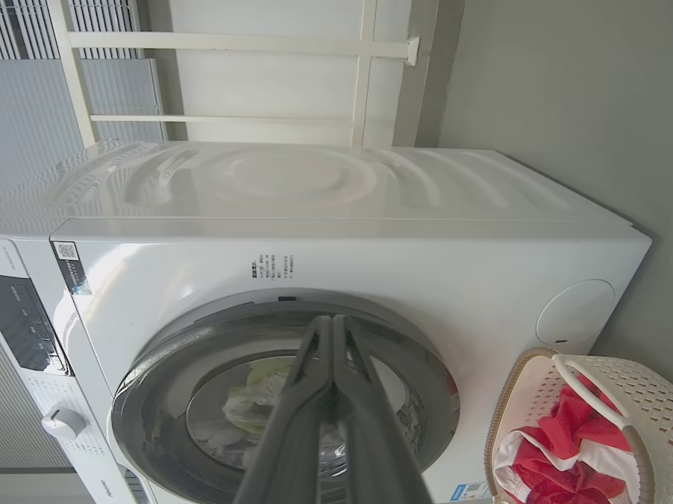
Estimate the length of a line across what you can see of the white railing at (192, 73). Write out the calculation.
True size ≈ 75.1 cm
Edge pixels: (64, 73), (369, 73)
Size in pixels = 369 − 64 = 305 px
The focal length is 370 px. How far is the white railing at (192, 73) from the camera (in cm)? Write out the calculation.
Depth = focal length × true size / size in pixels = 370 × 75.1 / 305 = 91.1 cm
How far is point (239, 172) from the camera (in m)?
0.554
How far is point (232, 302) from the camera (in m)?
0.392
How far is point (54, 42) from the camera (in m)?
0.887
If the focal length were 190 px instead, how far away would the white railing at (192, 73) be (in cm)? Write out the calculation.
Depth = focal length × true size / size in pixels = 190 × 75.1 / 305 = 46.8 cm
